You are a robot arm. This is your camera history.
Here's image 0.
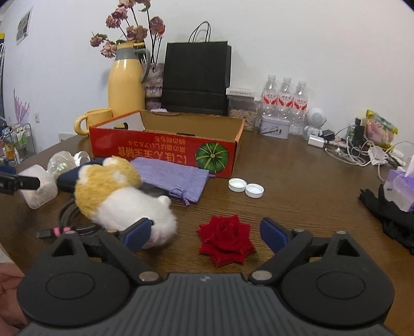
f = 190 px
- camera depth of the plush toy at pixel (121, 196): 6.8 in
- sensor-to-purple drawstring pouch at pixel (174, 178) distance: 11.8 in
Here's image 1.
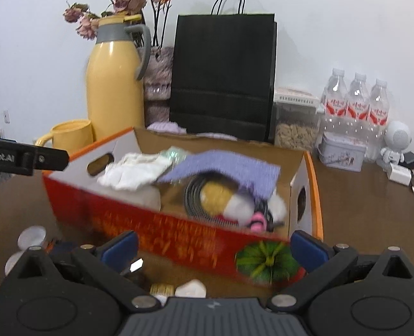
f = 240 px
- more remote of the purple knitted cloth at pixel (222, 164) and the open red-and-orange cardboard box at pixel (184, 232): the purple knitted cloth
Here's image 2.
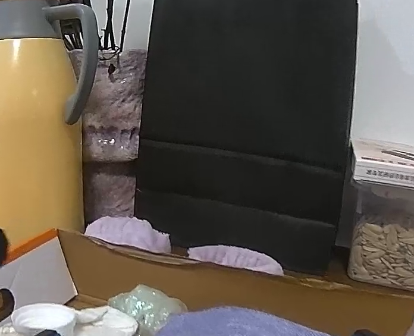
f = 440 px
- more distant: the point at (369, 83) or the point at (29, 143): the point at (369, 83)
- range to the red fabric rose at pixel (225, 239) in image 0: 7.2 in
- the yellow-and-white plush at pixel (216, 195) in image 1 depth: 10.8 in
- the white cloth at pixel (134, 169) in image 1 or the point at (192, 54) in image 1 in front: the white cloth at pixel (134, 169) in image 1
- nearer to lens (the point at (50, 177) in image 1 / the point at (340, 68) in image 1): the point at (50, 177) in image 1
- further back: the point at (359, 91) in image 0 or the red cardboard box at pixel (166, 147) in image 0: the point at (359, 91) in image 0
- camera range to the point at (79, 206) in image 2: 19.8 in
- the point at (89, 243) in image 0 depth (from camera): 3.0 in
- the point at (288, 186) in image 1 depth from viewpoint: 15.5 in
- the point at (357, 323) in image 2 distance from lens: 12.4 in
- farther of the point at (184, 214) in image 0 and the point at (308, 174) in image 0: the point at (308, 174) in image 0
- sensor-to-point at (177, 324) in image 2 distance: 10.8 in
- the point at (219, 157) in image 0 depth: 13.1 in
